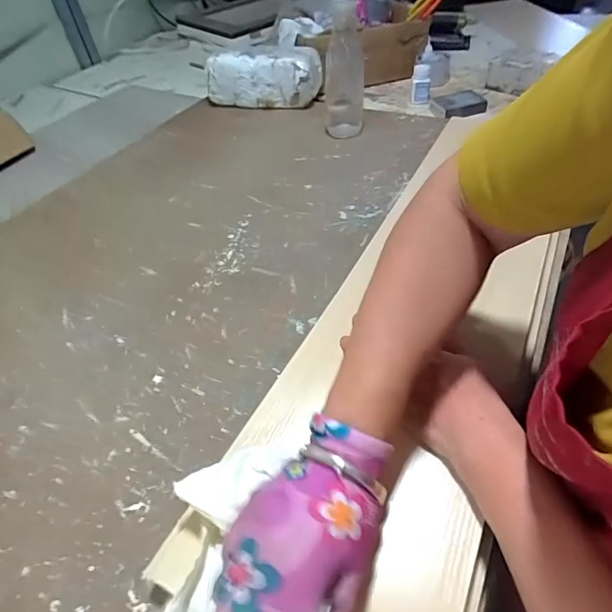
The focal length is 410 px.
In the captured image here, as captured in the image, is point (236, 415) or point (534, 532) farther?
point (236, 415)

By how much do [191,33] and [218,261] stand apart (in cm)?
120.8

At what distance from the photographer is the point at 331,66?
0.828 metres

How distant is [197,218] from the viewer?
2.238ft

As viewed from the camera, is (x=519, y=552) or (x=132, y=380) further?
(x=132, y=380)

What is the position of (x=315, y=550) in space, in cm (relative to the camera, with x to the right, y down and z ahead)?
(0.5, 13.7, 23.2)

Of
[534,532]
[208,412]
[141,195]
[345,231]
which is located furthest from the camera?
[141,195]

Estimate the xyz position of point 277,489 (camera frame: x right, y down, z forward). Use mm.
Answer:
(-18, 117, 263)

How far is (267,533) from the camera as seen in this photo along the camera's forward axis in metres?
0.243

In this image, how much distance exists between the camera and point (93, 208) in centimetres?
70.4

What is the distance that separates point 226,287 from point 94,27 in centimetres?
135.8

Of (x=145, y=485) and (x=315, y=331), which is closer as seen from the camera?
(x=145, y=485)

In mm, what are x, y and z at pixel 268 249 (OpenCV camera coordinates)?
(-55, -84, 613)

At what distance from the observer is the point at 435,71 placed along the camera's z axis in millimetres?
1021

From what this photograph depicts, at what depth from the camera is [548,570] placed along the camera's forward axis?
0.244m

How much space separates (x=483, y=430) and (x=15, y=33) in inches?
69.52

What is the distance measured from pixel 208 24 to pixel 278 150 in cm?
85.5

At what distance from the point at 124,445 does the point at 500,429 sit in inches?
13.66

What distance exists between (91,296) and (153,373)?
7.48 inches

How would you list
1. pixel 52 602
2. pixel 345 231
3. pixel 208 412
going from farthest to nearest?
pixel 345 231, pixel 208 412, pixel 52 602

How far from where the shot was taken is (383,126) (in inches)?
34.03

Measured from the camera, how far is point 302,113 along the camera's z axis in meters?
0.924

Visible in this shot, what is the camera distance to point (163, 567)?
301 millimetres
